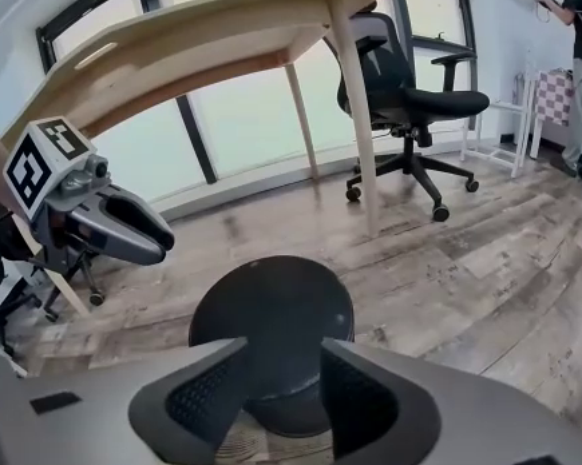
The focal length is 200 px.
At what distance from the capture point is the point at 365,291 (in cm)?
51.7

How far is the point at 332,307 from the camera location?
200 mm

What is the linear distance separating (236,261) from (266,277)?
19.98 inches

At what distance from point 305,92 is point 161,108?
3.283 ft

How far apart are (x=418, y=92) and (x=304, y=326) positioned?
2.397ft

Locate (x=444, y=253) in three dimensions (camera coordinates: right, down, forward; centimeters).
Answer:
(49.6, 6.1, 56.5)

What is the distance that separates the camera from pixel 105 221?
14.5 centimetres

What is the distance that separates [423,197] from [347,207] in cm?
38.0

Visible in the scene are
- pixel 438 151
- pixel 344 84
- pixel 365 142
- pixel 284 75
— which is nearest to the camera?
pixel 365 142

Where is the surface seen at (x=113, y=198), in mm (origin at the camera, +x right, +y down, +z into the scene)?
(-206, -43, 188)

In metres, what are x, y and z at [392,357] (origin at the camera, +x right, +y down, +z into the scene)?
(0.041, 0.049, 0.068)

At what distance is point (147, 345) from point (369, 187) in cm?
83.2

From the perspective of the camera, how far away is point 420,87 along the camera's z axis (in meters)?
1.368

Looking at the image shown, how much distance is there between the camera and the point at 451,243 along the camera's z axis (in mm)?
590

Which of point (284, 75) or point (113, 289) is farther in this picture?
point (284, 75)

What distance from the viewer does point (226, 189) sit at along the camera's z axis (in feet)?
3.936

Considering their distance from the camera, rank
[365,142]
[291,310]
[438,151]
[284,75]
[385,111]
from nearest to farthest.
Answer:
[291,310]
[365,142]
[385,111]
[284,75]
[438,151]

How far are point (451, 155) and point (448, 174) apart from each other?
1.558 feet

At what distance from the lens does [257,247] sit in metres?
0.771

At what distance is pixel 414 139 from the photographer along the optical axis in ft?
2.757

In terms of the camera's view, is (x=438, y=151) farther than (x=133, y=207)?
Yes

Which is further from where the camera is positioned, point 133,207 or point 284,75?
point 284,75

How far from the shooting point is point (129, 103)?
0.736 m
